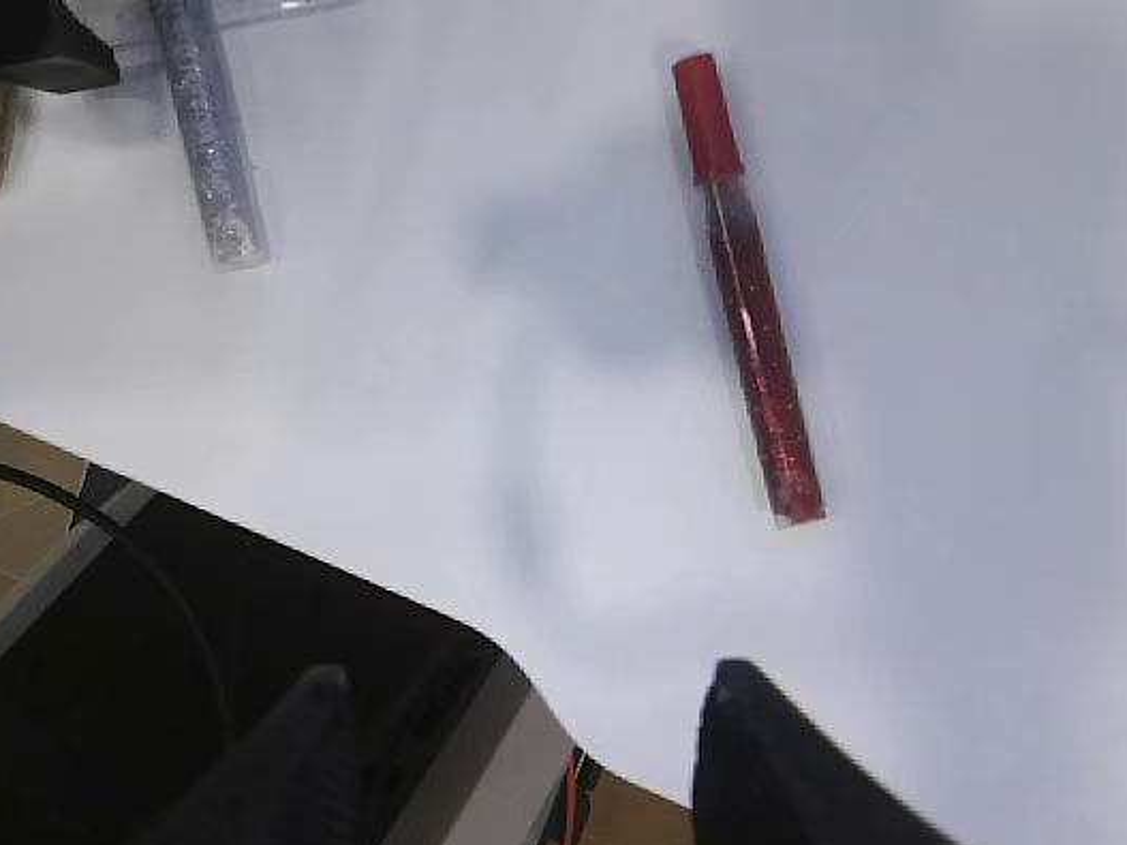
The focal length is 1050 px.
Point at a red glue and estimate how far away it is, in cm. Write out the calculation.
Location: (751, 321)
Endpoints: (689, 56), (800, 522)
Span in pixels = sqrt((800 - 689)**2 + (522 - 56)**2) = 479 px
Physical span ~ 12.9 cm
Depth = focal length * physical span / span in pixels = 1050 * 12.9 / 479 = 28.3 cm
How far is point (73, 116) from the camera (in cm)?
31.7
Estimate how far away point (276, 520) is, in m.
0.324
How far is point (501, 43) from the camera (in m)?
0.296
